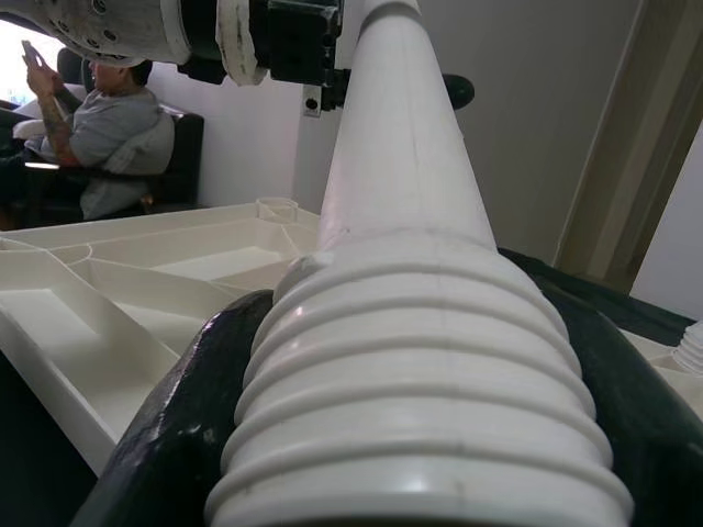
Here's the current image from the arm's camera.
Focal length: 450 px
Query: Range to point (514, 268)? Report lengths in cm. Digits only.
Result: 6.5
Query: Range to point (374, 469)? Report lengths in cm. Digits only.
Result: 5.1
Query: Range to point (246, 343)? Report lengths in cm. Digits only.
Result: 7.0
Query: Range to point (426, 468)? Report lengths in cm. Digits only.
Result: 5.0
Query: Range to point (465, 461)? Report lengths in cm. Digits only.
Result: 5.1
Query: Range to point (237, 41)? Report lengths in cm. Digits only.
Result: 19.2
